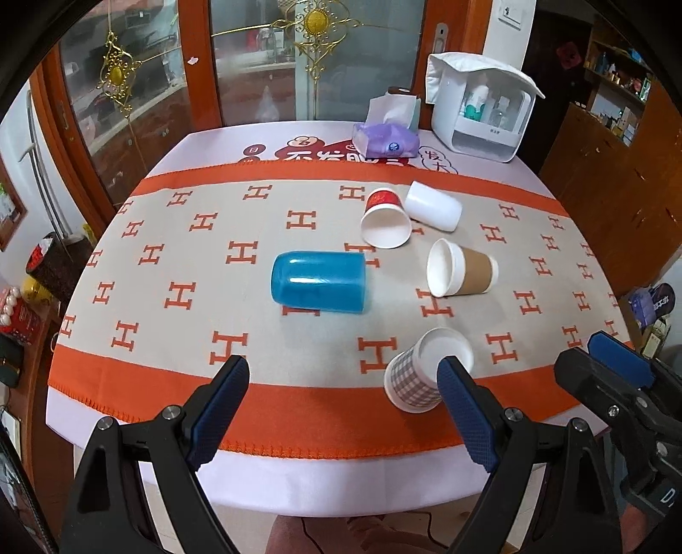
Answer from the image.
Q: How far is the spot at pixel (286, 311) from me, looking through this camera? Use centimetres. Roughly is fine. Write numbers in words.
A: Thirty-two centimetres.
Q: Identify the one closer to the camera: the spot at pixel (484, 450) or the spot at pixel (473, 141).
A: The spot at pixel (484, 450).
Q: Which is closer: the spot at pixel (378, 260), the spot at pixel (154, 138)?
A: The spot at pixel (378, 260).
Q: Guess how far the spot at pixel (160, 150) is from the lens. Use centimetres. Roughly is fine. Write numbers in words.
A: One hundred thirty-eight centimetres.
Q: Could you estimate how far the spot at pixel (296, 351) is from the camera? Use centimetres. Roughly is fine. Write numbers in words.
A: Twenty-nine centimetres.
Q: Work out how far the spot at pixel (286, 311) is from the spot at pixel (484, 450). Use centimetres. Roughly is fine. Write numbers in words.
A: Twenty-eight centimetres.
